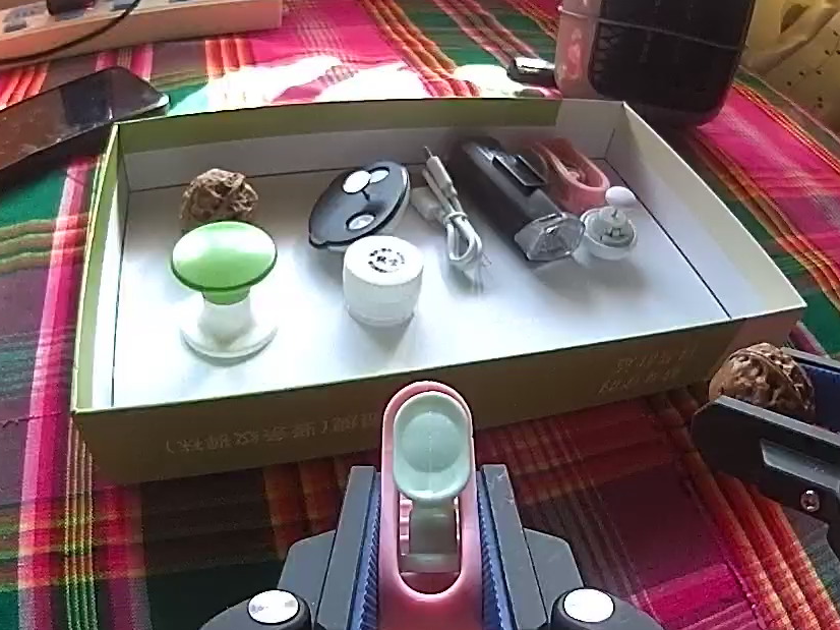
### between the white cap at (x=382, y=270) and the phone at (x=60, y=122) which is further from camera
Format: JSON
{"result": "phone"}

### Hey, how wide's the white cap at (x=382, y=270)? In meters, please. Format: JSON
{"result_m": 0.026}

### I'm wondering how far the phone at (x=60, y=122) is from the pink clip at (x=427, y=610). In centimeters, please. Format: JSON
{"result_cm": 29.2}

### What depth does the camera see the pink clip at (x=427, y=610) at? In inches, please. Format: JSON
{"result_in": 3.9}

